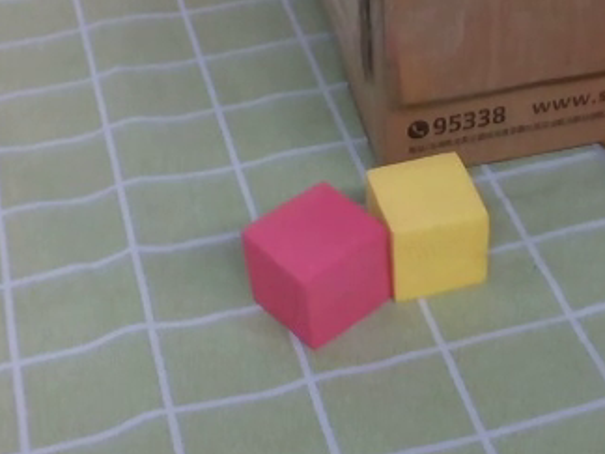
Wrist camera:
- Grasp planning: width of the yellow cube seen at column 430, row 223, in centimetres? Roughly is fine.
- 4cm, roughly.
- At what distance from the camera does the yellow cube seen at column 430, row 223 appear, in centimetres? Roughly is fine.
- Approximately 40cm.
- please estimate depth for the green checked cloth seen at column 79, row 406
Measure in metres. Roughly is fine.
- 0.39m.
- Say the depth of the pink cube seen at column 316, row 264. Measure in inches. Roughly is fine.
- It's roughly 15in from the lens.
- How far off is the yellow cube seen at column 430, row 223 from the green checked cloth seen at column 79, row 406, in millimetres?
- 138mm or so.
